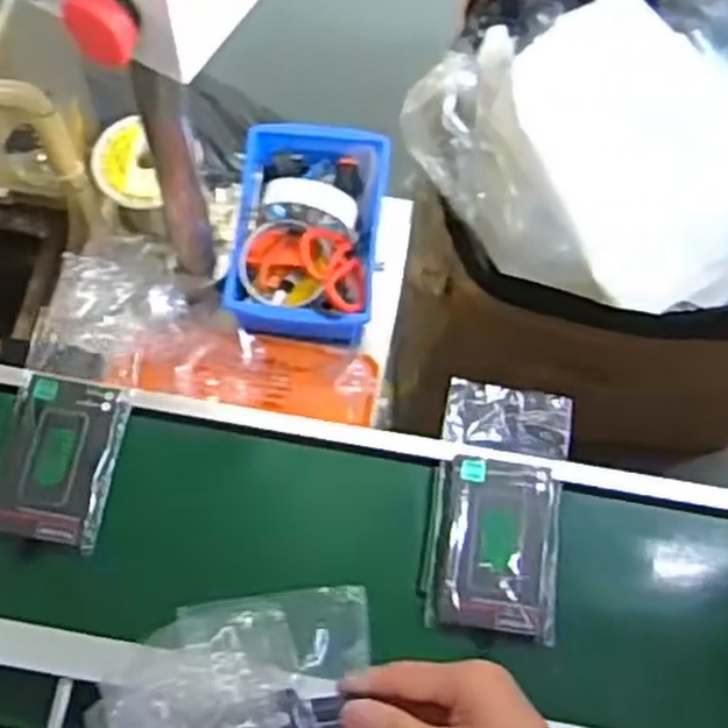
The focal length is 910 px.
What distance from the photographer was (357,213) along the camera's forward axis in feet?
2.726

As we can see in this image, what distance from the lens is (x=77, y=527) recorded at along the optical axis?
0.678 metres

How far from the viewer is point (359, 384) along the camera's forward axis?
32.94 inches

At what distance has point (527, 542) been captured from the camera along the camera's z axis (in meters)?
0.697

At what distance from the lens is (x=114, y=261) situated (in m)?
0.856

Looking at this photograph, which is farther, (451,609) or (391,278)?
(391,278)

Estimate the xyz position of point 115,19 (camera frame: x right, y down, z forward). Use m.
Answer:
(-0.122, -0.166, 0.444)

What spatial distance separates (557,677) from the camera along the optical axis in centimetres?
111.3

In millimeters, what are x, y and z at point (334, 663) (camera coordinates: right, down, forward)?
(-17, 163, 482)

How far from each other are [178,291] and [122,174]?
117 millimetres

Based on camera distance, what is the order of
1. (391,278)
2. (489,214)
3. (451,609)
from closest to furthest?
(451,609) < (391,278) < (489,214)

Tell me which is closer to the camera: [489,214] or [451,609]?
[451,609]

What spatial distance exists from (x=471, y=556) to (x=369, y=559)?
8.0 centimetres

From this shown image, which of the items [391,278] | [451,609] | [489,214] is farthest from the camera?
[489,214]

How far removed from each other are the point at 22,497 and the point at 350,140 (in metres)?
0.442

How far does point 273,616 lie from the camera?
46.4 cm

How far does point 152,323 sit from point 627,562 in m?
0.578

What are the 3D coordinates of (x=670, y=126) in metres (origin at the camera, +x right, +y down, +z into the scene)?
(0.373, -0.290, 1.180)

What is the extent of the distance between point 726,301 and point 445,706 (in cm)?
73.6

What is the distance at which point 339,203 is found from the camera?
0.828m

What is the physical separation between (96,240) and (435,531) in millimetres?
431

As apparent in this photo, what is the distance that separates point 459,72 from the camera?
3.532 feet

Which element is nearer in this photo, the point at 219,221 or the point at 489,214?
the point at 219,221
